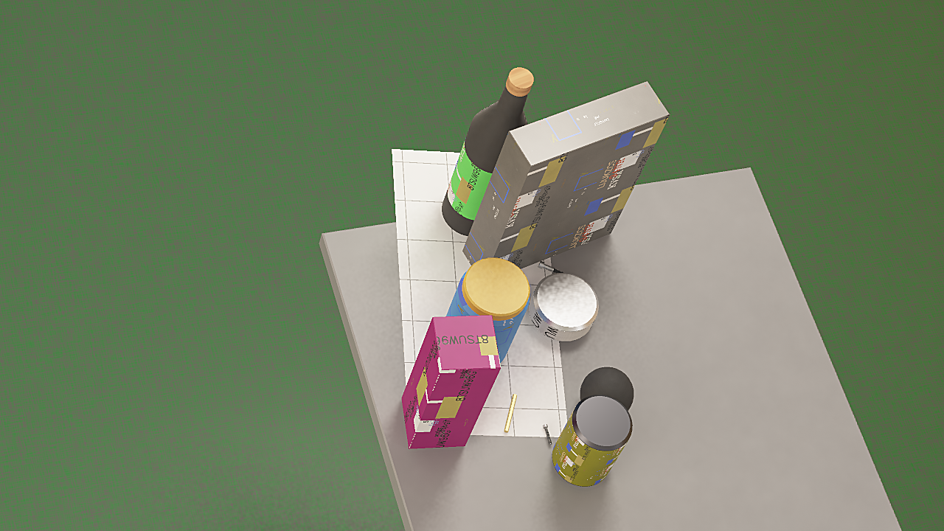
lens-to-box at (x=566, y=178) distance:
2.51 metres
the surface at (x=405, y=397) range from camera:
2.53 metres
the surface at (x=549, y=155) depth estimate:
2.44 metres
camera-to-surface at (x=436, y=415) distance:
2.45 metres
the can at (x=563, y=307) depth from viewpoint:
2.63 metres
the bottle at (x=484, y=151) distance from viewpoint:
2.54 metres
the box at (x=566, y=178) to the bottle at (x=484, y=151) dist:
0.11 metres
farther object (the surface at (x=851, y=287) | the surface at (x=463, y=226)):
The surface at (x=851, y=287)
